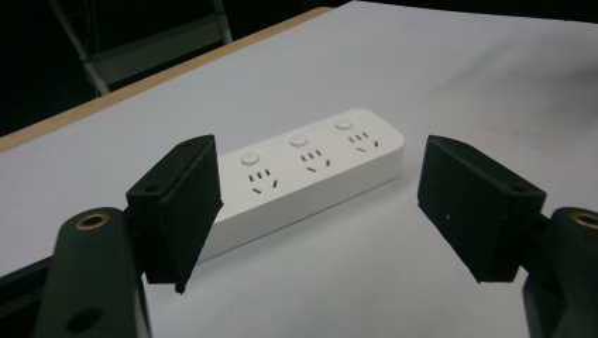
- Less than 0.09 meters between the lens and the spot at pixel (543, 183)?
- nope
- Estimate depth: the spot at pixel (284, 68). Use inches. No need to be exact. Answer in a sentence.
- The spot at pixel (284, 68) sits 18 inches from the camera.
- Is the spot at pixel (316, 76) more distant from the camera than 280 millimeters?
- yep
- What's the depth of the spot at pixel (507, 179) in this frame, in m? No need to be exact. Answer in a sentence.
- Along the camera's viewing axis, the spot at pixel (507, 179) is 0.08 meters out.
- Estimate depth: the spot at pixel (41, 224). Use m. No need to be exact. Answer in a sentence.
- From the viewpoint of this photo, the spot at pixel (41, 224) is 0.26 meters away.
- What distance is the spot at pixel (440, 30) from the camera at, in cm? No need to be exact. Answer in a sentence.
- The spot at pixel (440, 30) has a depth from the camera of 48 centimeters.
